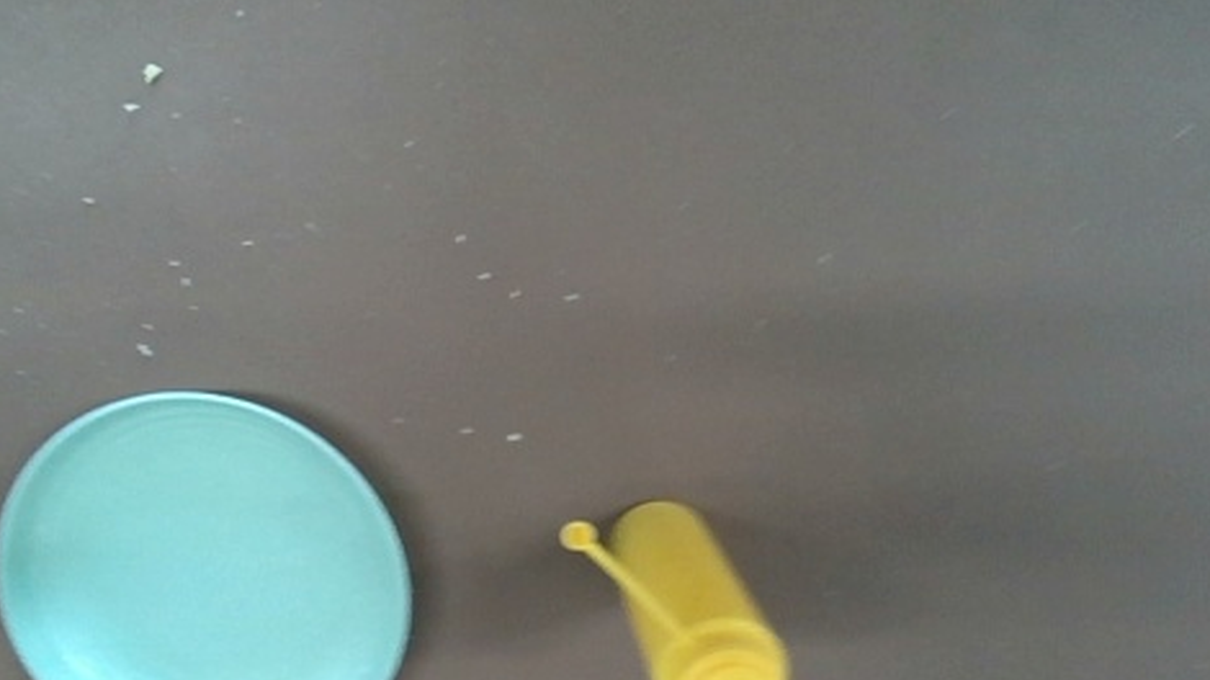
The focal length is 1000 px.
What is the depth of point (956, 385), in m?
0.47
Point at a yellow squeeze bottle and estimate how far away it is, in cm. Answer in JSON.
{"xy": [719, 665], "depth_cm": 34.7}
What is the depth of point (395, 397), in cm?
47.4
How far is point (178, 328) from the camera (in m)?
0.47
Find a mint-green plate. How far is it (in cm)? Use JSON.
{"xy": [204, 588], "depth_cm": 49.9}
